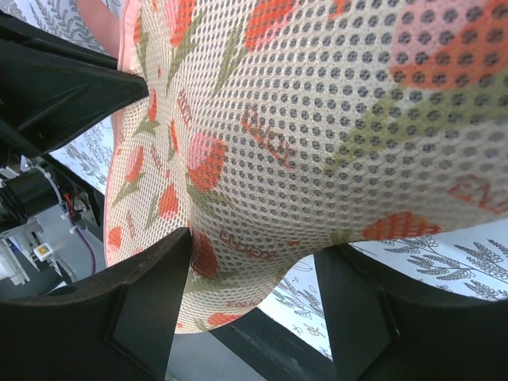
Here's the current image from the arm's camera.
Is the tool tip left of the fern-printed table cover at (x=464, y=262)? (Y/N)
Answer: Y
